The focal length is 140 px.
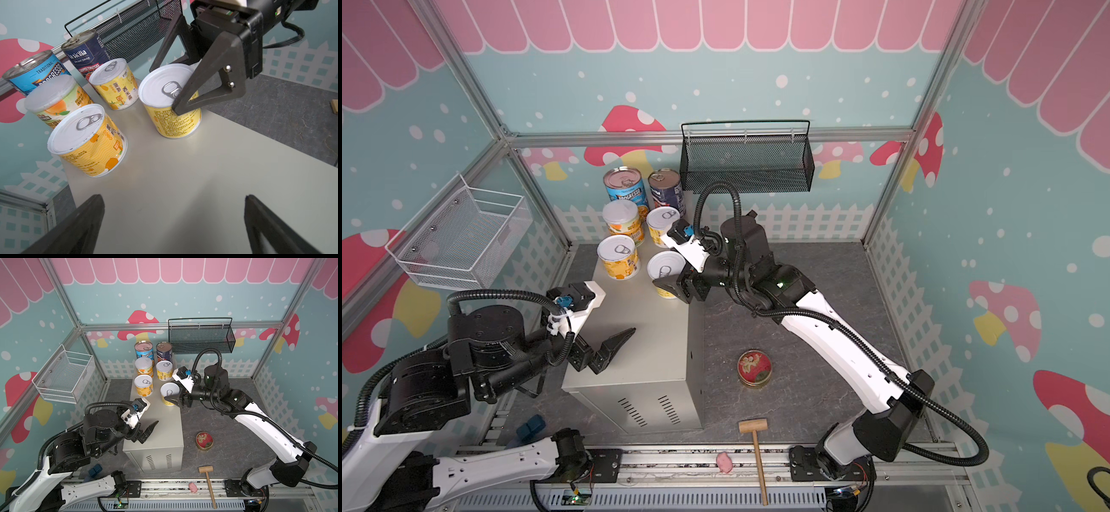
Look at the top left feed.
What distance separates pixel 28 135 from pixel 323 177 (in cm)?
77.7

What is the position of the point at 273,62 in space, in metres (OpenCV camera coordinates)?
(0.525, -0.305, 0.689)

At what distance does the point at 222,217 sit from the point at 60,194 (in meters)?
0.781

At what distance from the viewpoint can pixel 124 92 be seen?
261 mm

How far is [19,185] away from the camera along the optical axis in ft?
1.935

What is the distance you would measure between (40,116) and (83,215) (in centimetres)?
20.4

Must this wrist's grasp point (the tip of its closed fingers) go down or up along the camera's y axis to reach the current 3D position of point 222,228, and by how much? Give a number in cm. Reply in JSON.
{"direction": "down", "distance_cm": 3.6}

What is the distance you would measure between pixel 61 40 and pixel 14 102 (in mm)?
242

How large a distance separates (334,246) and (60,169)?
83.9 cm

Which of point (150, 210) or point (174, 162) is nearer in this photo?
point (150, 210)

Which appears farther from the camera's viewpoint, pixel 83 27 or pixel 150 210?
pixel 83 27

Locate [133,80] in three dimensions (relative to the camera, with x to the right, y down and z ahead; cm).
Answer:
(-6.8, -8.5, 27.6)

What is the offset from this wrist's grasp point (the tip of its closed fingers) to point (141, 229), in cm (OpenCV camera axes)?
(-2.9, 4.9, 5.2)

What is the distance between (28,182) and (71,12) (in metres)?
0.636

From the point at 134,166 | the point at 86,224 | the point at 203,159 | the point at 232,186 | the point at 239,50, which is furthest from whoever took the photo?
the point at 134,166

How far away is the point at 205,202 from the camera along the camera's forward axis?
14.4 cm

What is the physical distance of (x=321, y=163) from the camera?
0.435 feet

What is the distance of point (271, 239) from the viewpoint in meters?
0.069

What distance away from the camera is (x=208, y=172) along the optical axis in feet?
0.525

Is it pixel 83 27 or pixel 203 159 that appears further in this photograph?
pixel 83 27

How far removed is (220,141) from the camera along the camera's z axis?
17.8 cm

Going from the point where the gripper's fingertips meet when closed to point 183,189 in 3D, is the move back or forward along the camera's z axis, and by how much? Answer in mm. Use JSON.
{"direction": "forward", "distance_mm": 62}

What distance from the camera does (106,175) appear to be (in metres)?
0.200

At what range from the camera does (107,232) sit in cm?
15.6

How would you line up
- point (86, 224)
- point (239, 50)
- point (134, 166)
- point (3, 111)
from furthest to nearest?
1. point (3, 111)
2. point (134, 166)
3. point (239, 50)
4. point (86, 224)

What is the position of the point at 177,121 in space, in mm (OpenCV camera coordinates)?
(11, -7, 174)

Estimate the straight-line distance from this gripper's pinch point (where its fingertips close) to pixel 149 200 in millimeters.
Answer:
76
